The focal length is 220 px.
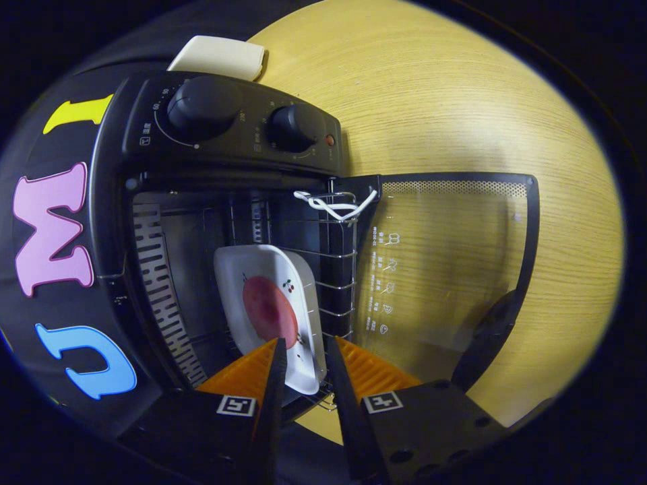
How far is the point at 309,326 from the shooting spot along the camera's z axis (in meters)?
0.147

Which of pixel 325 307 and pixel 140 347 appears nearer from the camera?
pixel 140 347

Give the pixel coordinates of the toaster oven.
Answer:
(220, 221)

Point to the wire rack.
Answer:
[337,269]

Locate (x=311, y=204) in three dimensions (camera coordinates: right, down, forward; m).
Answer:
(-0.008, -0.030, 0.149)

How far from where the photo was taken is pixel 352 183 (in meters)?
0.163

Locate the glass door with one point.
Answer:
(448, 269)

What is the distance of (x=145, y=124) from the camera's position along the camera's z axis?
60 mm

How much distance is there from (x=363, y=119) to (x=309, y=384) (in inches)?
11.20

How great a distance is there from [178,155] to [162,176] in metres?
0.013

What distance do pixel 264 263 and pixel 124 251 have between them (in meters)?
0.114

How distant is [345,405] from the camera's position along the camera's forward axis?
0.065 metres

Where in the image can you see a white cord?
[334, 210]

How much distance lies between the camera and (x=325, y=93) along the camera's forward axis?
19.7cm

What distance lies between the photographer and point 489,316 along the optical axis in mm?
136

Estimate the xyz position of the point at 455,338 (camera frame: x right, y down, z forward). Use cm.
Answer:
(12.5, 9.9, 16.0)

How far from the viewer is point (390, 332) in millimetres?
199

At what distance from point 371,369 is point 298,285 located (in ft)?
0.257

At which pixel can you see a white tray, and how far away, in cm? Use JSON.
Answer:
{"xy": [273, 296], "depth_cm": 17.4}

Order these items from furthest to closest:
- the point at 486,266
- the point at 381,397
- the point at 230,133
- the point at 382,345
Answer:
the point at 382,345
the point at 486,266
the point at 230,133
the point at 381,397

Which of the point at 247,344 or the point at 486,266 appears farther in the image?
the point at 247,344

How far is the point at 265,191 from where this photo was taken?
0.467 ft
